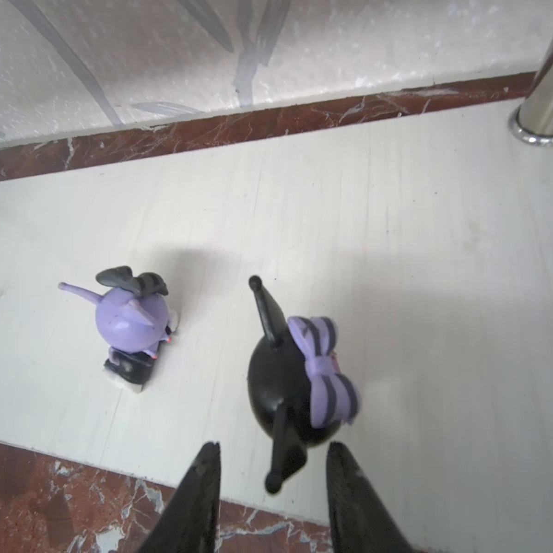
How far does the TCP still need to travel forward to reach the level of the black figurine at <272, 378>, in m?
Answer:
~0.009 metres
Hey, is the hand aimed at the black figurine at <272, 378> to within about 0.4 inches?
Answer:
no
